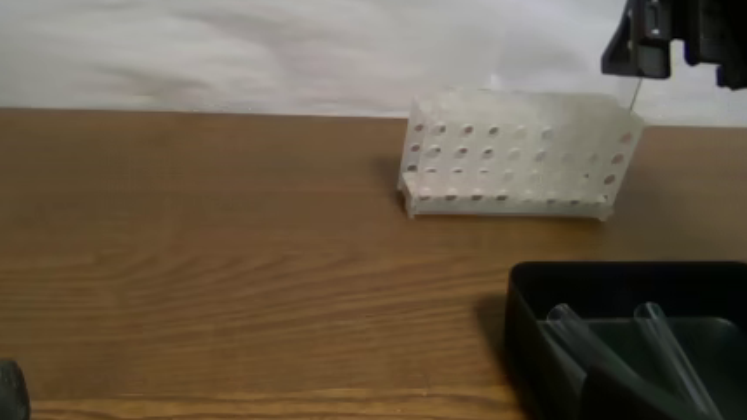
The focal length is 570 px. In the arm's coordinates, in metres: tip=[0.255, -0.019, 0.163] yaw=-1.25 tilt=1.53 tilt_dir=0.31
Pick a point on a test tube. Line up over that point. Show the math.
Test tube: at (676, 366)
Spot straight below the gripper: below the image
Gap right in the image: about 0.227 m
Gap up in the image: about 0.188 m
Image right, in the arm's axes = (cos(yaw), sin(yaw)) = (cos(-1.25), sin(-1.25)) = (0.315, -0.949)
Image up, in the arm's axes = (-sin(yaw), cos(yaw)) = (0.949, 0.315)
Move = gap right * image right + gap up * image up = 0.227 * (0.315, -0.949) + 0.188 * (0.949, 0.315) = (0.250, -0.156) m
Target = tip + move = (0.255, -0.019) + (0.250, -0.156) = (0.505, -0.175) m
Length of the move = sqrt(0.250^2 + (-0.156)^2) = 0.295 m
Lined up before the move (within 0.02 m)? 0.295 >= 0.02, so no
